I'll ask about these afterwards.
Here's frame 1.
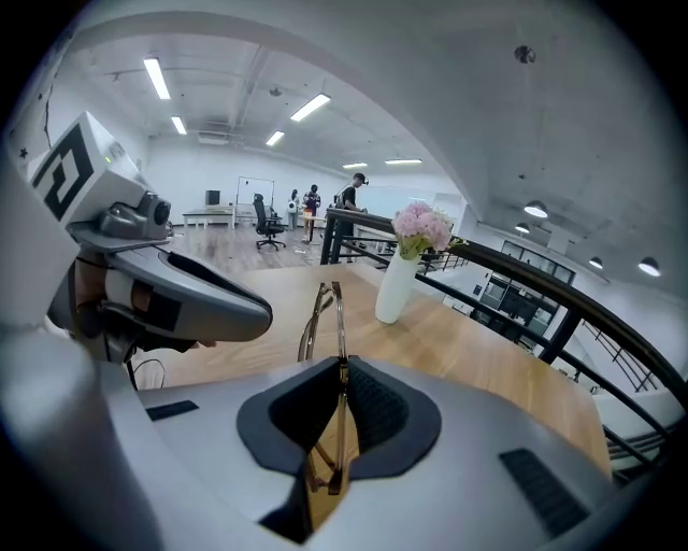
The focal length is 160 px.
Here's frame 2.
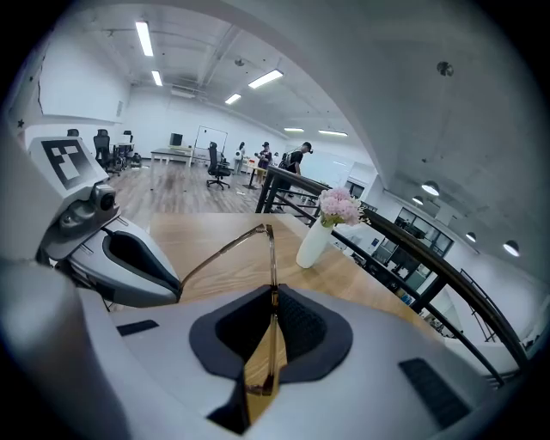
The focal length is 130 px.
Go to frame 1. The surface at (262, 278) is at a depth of 50 cm.
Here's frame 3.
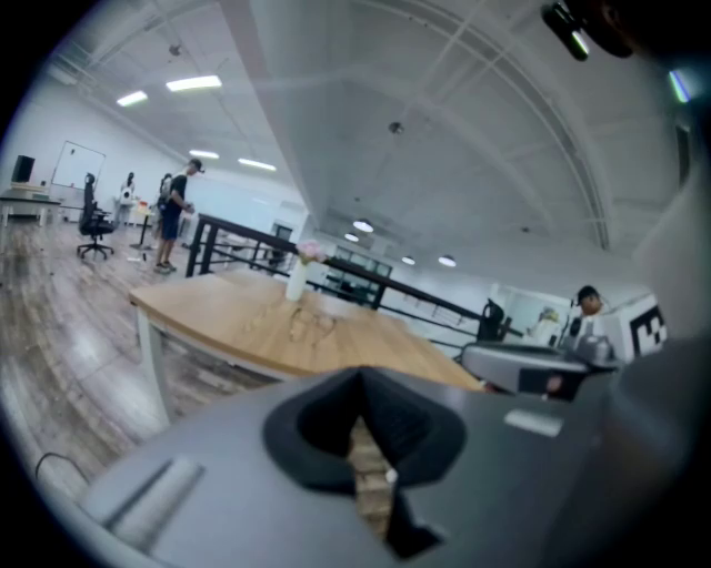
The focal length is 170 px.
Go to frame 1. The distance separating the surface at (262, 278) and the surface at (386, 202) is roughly 526 cm.
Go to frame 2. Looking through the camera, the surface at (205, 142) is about 435 cm away.
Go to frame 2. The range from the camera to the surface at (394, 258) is 430 cm.
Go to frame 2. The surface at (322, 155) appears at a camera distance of 469 cm.
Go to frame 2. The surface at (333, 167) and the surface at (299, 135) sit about 217 cm from each other.
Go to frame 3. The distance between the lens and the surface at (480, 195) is 300 cm.
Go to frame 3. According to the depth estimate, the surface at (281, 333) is 45 cm from the camera.
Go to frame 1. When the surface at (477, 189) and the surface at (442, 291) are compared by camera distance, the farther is the surface at (477, 189).
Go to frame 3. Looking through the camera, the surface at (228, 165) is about 368 cm away.
